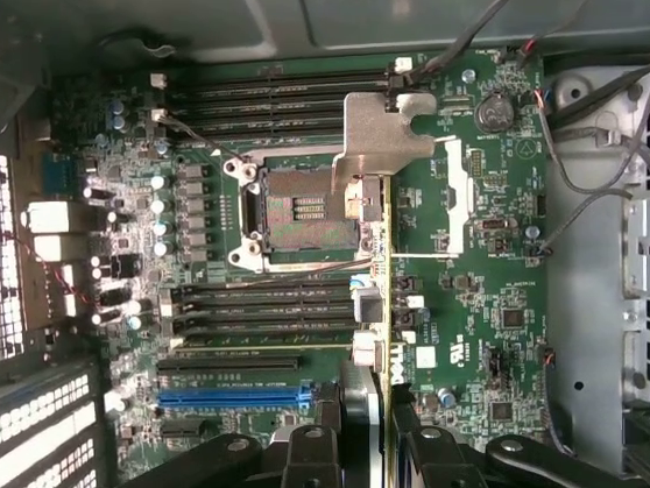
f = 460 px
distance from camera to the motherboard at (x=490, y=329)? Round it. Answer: 28 centimeters
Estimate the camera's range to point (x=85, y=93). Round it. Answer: 30 centimeters
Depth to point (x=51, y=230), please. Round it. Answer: 27 centimeters
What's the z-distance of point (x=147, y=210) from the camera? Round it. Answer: 29 centimeters
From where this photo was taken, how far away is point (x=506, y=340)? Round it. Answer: 28 centimeters
